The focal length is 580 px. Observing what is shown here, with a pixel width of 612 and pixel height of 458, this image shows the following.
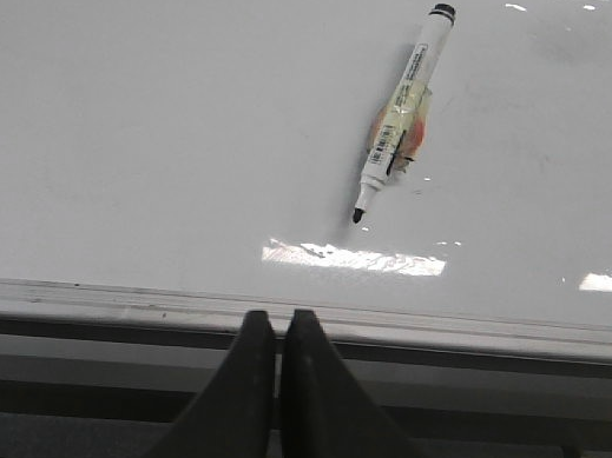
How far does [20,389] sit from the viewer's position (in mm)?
353

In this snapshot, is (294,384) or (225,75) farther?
(225,75)

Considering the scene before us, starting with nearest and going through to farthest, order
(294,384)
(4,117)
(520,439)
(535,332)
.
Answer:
(294,384), (4,117), (535,332), (520,439)

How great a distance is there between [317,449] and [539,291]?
0.993 feet

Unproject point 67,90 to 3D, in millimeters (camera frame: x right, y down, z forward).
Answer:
(-132, -77, 315)

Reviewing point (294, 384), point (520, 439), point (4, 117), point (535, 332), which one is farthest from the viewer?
point (520, 439)

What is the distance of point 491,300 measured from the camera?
0.34 m

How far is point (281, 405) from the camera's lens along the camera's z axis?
0.11m

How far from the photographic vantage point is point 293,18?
0.34 m

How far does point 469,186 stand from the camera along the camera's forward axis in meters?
0.34

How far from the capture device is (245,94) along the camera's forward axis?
330 mm

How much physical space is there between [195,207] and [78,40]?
11.6 centimetres

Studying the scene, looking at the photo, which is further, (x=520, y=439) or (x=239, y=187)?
(x=520, y=439)

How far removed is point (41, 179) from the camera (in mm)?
307

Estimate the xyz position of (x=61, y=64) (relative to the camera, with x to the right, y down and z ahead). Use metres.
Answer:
(-0.136, -0.092, 0.316)

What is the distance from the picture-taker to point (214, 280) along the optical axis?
1.036 feet

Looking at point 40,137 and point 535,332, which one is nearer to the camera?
point 40,137

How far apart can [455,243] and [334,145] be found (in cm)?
9.0

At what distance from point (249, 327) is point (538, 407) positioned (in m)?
0.32

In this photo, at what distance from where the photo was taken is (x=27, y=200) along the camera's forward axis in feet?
1.00

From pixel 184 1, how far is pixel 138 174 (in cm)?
10.7

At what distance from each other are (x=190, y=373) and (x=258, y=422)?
0.27 meters

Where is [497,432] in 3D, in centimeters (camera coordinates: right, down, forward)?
(12.4, 13.2, 39.9)
